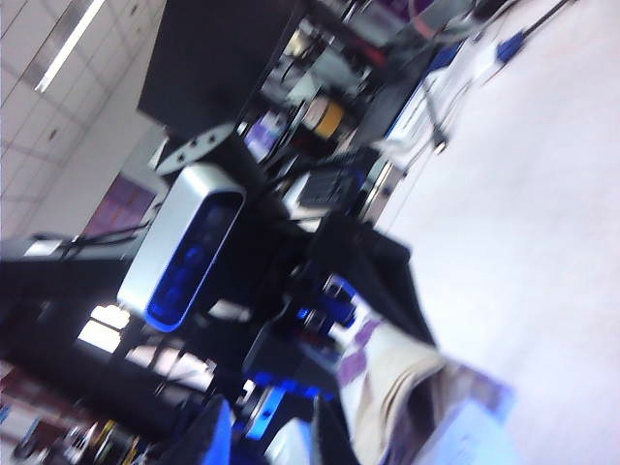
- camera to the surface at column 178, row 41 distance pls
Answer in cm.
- About 121.3 centimetres from the camera.
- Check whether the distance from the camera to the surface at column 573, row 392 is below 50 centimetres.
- Yep.
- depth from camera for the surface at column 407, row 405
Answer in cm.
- The surface at column 407, row 405 sits about 13.2 centimetres away.
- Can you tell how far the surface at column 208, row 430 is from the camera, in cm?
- 8.2 centimetres, roughly.
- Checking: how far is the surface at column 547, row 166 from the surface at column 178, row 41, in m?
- The distance is about 1.103 metres.
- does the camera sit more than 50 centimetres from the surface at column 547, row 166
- Nope.
